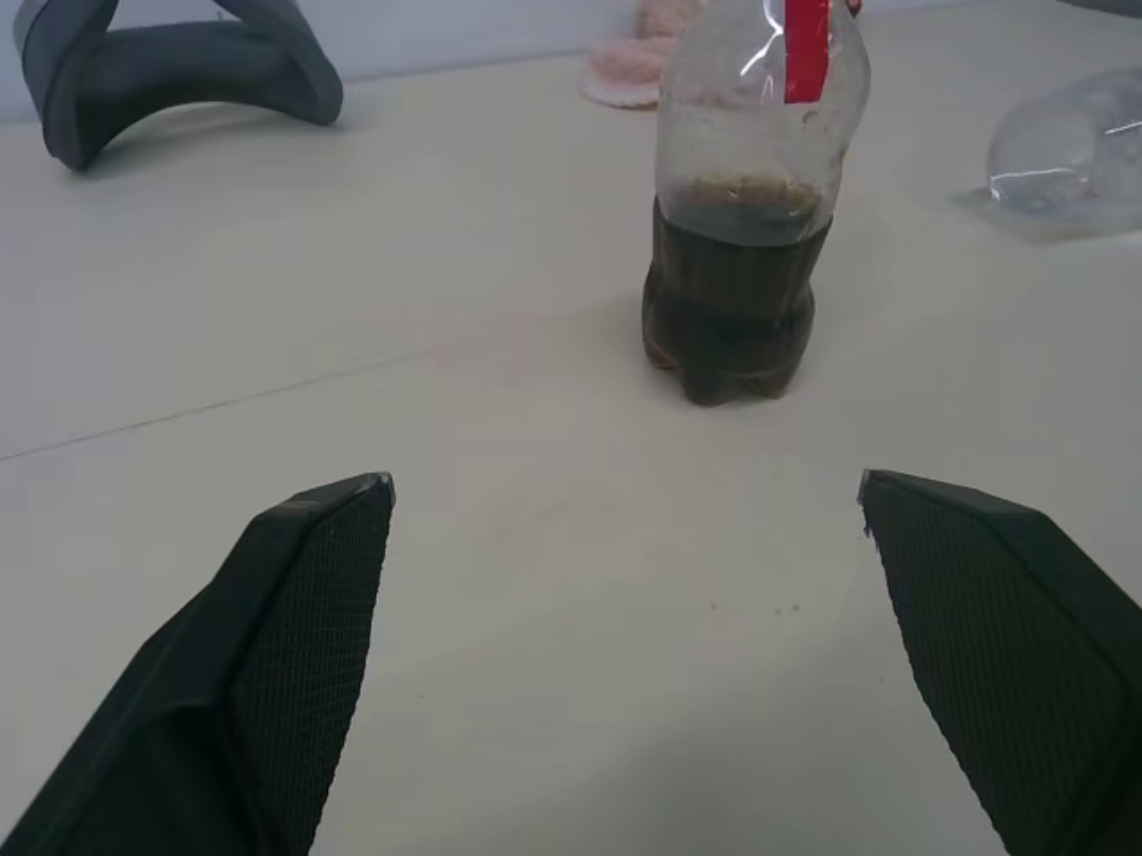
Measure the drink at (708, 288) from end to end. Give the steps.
True size ~ 5.9 cm
Edge pixels: (647, 281), (813, 302)
Size in pixels = sqrt((813 - 647)**2 + (302 - 281)**2) = 167 px
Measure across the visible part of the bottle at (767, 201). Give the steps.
True size ~ 5.5 cm
Edge pixels: (657, 192), (832, 207)
Size in pixels = sqrt((832 - 657)**2 + (207 - 192)**2) = 176 px
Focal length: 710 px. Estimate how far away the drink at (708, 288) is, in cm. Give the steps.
Depth = focal length * true size / size in pixels = 710 * 5.9 / 167 = 25.1 cm
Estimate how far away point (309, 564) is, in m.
0.07
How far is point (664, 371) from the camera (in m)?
0.27
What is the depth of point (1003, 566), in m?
0.07
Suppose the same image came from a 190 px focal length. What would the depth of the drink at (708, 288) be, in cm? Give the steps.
Depth = focal length * true size / size in pixels = 190 * 5.9 / 167 = 6.7 cm
